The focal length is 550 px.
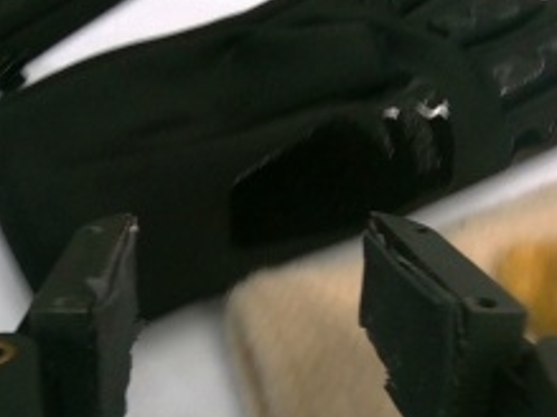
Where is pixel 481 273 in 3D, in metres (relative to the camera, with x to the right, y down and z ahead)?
(0.028, 0.009, 0.083)

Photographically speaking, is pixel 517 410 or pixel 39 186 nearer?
pixel 517 410

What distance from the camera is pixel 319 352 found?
0.383ft

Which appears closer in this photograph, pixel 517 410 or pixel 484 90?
pixel 517 410

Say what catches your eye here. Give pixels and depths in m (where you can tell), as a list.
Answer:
- black glove (275,136): 0.145 m
- cream glove (377,408)

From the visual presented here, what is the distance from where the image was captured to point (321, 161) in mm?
146

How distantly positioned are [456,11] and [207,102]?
0.09m

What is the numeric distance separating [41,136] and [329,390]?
107 millimetres

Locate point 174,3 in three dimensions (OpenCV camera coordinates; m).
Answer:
(-0.039, -0.076, 0.204)

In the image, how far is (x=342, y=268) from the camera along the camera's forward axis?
0.447 ft

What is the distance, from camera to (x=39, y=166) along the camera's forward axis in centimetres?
14.8

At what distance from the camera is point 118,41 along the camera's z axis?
0.629 feet

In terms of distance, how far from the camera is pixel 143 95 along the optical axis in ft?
0.55

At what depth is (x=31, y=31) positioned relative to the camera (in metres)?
0.18

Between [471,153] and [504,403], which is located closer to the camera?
[504,403]

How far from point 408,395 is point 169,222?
7.5 centimetres

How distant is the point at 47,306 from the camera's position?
0.220ft

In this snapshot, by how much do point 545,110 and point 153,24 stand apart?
13.2 cm
